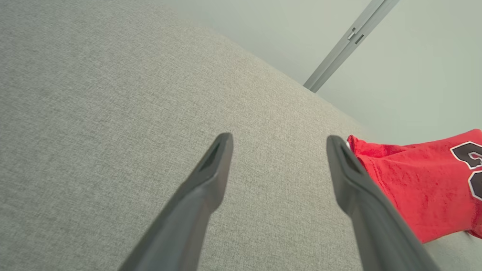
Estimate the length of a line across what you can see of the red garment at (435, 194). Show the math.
True size ≈ 13.3 cm
Opposite edges: (433, 142), (437, 237)
Size in pixels = √((437 − 433)² + (237 − 142)²) = 95 px
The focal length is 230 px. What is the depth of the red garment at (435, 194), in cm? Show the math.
Depth = focal length × true size / size in pixels = 230 × 13.3 / 95 = 32.2 cm
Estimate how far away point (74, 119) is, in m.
0.18
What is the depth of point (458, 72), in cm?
81.2
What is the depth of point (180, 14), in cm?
40.5
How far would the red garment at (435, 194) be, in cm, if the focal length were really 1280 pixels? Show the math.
Depth = focal length × true size / size in pixels = 1280 × 13.3 / 95 = 179.2 cm
